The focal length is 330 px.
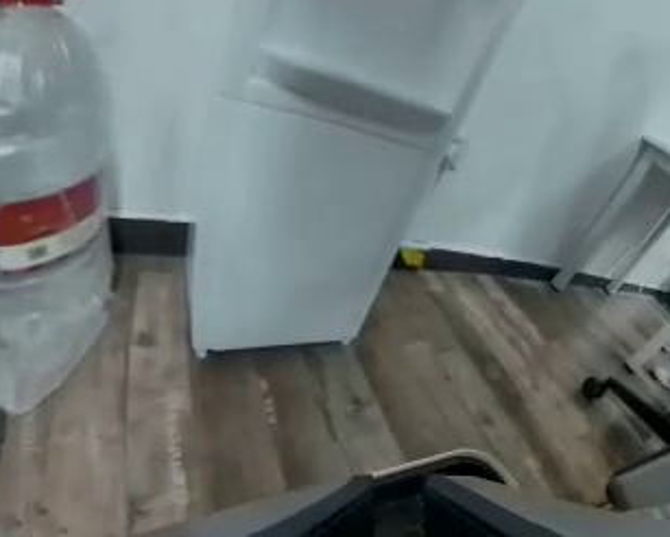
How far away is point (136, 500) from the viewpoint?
32.8 cm

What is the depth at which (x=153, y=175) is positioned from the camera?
59.6 centimetres

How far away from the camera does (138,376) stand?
18.53 inches

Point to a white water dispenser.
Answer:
(354, 79)

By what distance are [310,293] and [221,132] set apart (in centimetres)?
26.6

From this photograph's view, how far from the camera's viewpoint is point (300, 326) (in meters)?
0.551

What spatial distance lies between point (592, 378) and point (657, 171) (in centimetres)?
106.5

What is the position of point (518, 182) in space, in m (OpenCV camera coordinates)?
(0.544, -0.278, 0.896)

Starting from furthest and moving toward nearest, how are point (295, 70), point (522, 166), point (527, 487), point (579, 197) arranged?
point (579, 197)
point (522, 166)
point (527, 487)
point (295, 70)

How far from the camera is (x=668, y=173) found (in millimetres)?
860

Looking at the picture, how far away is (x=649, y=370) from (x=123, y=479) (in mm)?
1763

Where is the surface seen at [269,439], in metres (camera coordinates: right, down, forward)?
(-0.103, 0.247, 0.446)

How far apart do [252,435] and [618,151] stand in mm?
1426

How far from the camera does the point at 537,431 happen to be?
0.579 m

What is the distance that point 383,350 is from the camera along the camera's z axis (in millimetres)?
663

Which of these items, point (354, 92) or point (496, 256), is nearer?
point (354, 92)

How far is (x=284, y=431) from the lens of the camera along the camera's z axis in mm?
462

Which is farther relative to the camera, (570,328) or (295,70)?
(570,328)
